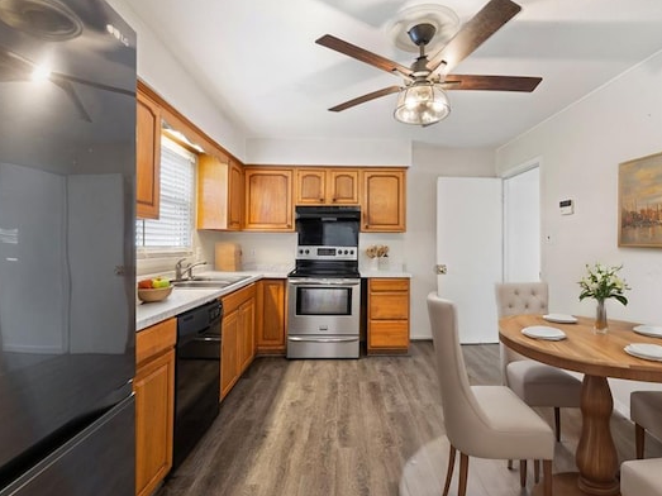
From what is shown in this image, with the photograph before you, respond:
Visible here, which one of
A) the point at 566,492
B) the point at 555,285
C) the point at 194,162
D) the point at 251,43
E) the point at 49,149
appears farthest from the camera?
the point at 194,162

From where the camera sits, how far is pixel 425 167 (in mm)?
4462

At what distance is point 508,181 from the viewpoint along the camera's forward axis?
420cm

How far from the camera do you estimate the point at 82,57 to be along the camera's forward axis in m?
0.88

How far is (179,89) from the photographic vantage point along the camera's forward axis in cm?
244

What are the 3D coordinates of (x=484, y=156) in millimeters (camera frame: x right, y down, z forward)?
(2074, -1237, 4433)

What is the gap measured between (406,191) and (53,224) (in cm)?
398

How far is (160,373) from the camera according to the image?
1752mm

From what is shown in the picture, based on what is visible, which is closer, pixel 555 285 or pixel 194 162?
pixel 555 285

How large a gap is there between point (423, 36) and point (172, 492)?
2.73 metres

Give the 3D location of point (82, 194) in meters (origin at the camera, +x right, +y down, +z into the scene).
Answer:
(-0.60, -0.13, 0.89)

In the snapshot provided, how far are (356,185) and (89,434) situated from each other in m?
3.59

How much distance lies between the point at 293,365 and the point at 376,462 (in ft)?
5.69

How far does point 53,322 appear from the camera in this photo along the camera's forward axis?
0.82 metres

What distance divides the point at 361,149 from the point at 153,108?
2.47 metres

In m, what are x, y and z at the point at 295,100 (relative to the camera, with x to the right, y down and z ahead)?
(-0.29, -1.28, 2.96)

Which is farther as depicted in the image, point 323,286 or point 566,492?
point 323,286

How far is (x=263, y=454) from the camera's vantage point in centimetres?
213

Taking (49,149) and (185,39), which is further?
(185,39)

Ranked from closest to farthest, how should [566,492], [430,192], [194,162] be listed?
[566,492], [194,162], [430,192]

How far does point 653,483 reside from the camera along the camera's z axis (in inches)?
43.1

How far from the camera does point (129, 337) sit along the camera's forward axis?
1104 mm

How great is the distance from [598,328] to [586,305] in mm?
1123
